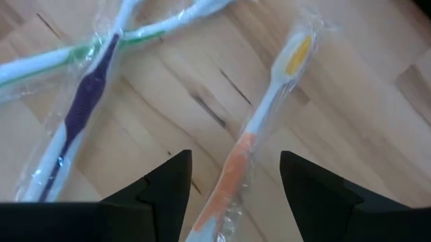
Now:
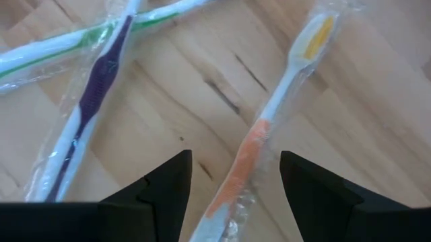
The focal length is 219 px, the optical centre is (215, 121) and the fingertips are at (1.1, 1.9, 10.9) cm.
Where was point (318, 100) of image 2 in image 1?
[301, 113]
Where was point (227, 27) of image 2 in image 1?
[213, 44]
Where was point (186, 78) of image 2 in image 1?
[172, 93]
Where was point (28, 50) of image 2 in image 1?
[13, 67]
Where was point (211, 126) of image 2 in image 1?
[198, 140]
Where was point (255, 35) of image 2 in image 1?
[239, 51]
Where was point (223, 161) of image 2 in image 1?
[210, 175]
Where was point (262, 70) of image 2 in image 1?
[246, 85]
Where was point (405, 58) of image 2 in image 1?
[378, 74]
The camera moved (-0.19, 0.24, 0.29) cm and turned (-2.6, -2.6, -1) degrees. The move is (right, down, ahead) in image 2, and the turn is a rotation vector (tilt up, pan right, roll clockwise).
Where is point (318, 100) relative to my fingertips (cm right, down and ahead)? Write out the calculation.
Match in image 1: (301, 113)
Lens distortion: small
With the camera's turn undone = (301, 113) rotated by (2.6, 2.6, 1) degrees = (313, 104)
Shift in x = 313 - 318 = -5 px, too small to triangulate
Depth ≈ 12.2 cm
Right of the camera = (x - centre x) × depth / focal length = (318 - 215) × 12.2 / 219 = 5.7 cm
Down from the camera = (y - centre y) × depth / focal length = (100 - 121) × 12.2 / 219 = -1.2 cm
From the fingertips = (right, down, depth) - fingertips = (5.7, -1.2, 12.2) - (1.1, 1.9, 10.9) = (4.6, -3.1, 1.3) cm
Would closing now pinch that exact spot? no
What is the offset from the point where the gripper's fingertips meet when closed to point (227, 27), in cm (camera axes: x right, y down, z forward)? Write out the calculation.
Match in image 1: (213, 44)
Lens distortion: small
With the camera's turn undone = (213, 44) rotated by (2.6, 2.6, 1) degrees = (224, 33)
Shift in y = 33 - 27 = 6 px, too small to triangulate
Depth ≈ 12.6 cm
Right of the camera = (x - centre x) × depth / focal length = (227 - 215) × 12.6 / 219 = 0.7 cm
Down from the camera = (y - centre y) × depth / focal length = (27 - 121) × 12.6 / 219 = -5.4 cm
From the fingertips = (right, down, depth) - fingertips = (0.7, -5.4, 12.6) - (1.1, 1.9, 10.9) = (-0.4, -7.3, 1.7) cm
Would closing now pinch that exact spot? no
